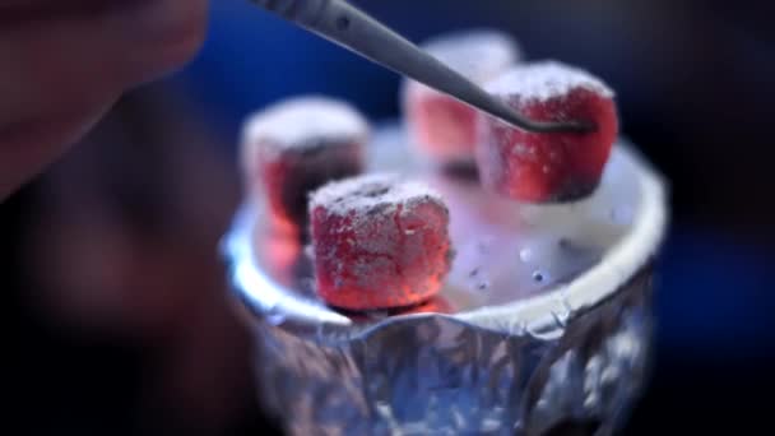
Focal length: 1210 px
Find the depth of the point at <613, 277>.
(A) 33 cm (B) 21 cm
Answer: B
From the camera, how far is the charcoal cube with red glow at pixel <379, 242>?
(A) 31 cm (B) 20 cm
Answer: B
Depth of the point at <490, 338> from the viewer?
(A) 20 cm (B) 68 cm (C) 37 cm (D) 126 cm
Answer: A
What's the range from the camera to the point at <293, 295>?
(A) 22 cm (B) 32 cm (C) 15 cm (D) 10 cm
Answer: A
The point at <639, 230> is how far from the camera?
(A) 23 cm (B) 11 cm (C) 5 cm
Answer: A
